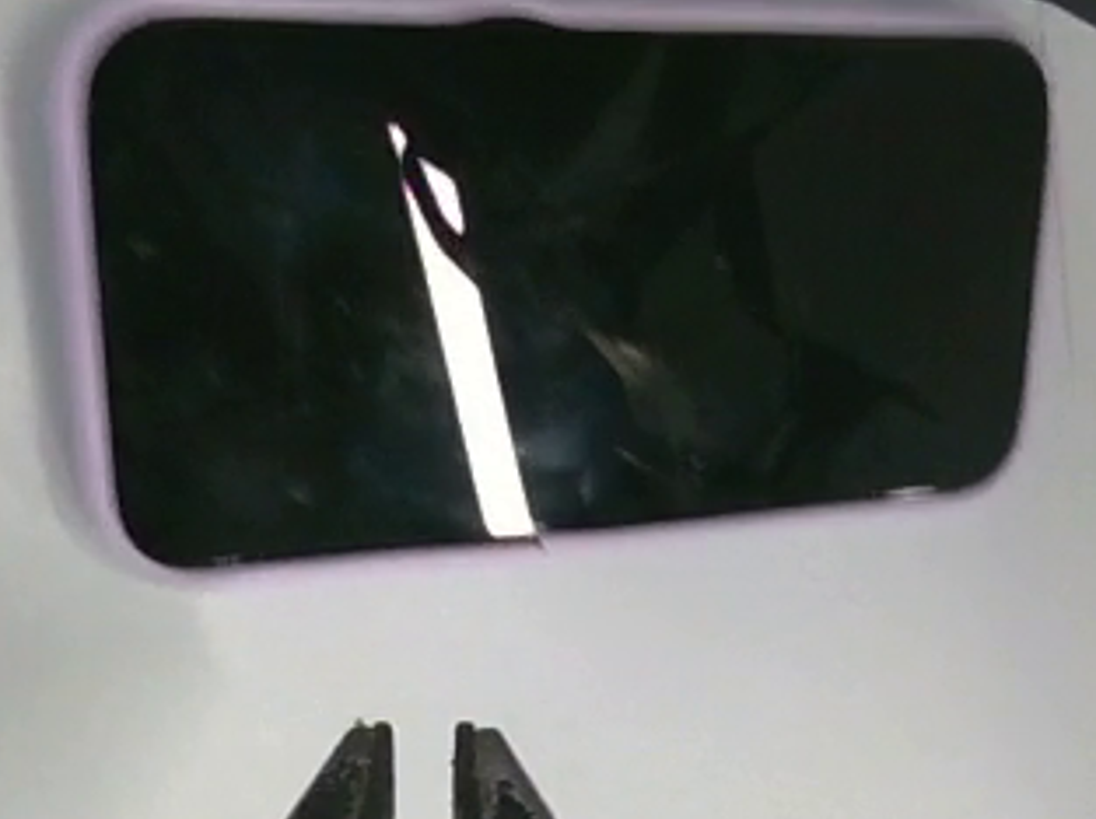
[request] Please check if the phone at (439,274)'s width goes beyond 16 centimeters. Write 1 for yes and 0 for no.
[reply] 0
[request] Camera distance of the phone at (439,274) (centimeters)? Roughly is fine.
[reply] 19
